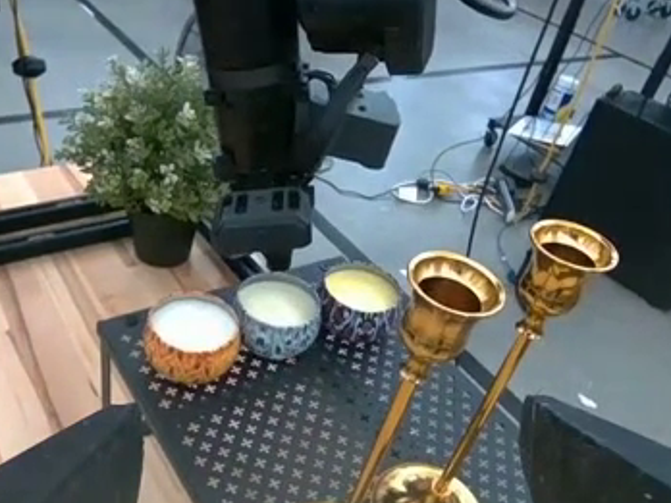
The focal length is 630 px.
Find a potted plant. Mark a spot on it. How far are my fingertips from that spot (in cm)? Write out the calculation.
Where the fingertips would meet: at (338, 422), depth ≈ 10.9 cm
Potted plant: at (139, 139), depth ≈ 57.9 cm
Forward = object depth - fingertip depth = 57.9 - 10.9 = 47.0 cm
Right of the fingertips ≈ -13.8 cm
Down from the fingertips ≈ -18.2 cm
Distance = √(forward² + right² + down²) = √(47.0² + (-13.8)² + (-18.2)²) = 52.3 cm
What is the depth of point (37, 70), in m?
1.200
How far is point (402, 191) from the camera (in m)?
2.608
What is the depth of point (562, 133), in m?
2.638
